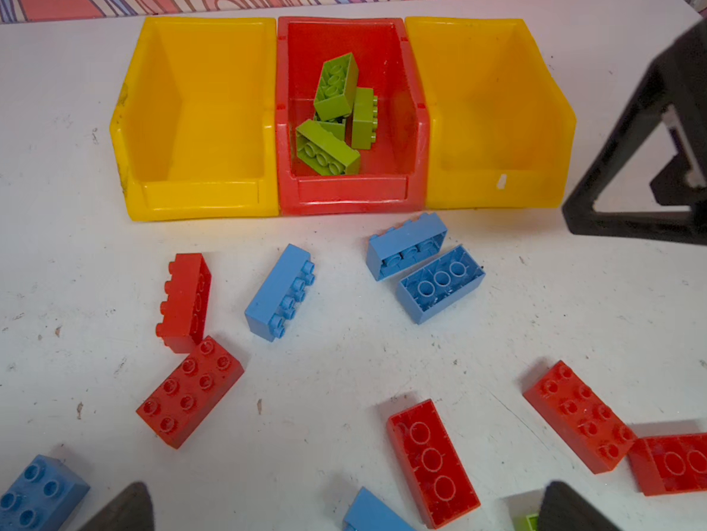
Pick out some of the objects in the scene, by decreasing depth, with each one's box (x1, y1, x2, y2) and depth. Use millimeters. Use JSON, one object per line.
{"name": "yellow plastic bin", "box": [406, 17, 576, 209], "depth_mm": 420}
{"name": "yellow plastic bin", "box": [111, 17, 279, 221], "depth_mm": 408}
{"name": "green toy brick", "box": [351, 88, 378, 149], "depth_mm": 379}
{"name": "green toy brick", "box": [314, 54, 358, 121], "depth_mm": 372}
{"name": "green toy brick", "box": [296, 120, 361, 176], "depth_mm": 364}
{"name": "red plastic bin", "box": [276, 17, 430, 215], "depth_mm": 330}
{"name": "blue toy brick", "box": [367, 213, 447, 281], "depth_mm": 310}
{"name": "blue toy brick", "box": [396, 246, 485, 324], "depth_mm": 310}
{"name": "blue toy brick", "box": [245, 244, 315, 341], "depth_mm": 286}
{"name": "red toy brick", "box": [155, 253, 211, 354], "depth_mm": 274}
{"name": "red toy brick", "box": [524, 361, 636, 474], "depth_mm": 266}
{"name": "red toy brick", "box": [137, 337, 244, 448], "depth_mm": 260}
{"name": "red toy brick", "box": [387, 400, 480, 529], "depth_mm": 245}

